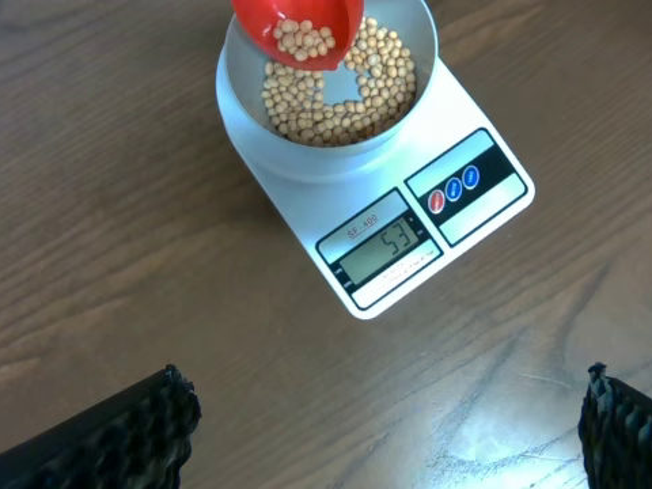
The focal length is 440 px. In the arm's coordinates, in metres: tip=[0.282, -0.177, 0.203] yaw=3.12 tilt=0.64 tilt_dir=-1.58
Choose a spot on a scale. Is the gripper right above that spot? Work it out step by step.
Scale: pixel (390, 205)
Where the gripper would land: (394, 349)
Gap right in the picture: about -0.003 m
Gap up in the picture: about 0.095 m
Picture right, in the arm's axes = (cos(yaw), sin(yaw)) = (cos(3.12), sin(3.12)) = (-1.000, 0.022)
Picture up, in the arm's axes = (-sin(yaw), cos(yaw)) = (-0.022, -1.000)
Move = gap right * picture right + gap up * picture up = -0.003 * (-1.000, 0.022) + 0.095 * (-0.022, -1.000) = (0.001, -0.095) m
New position = tip + move = (0.282, -0.177) + (0.001, -0.095) = (0.283, -0.272) m
Distance to move = sqrt(0.001^2 + (-0.095)^2) = 0.095 m
Lined up (within 0.02 m)? 0.095 >= 0.02, so no
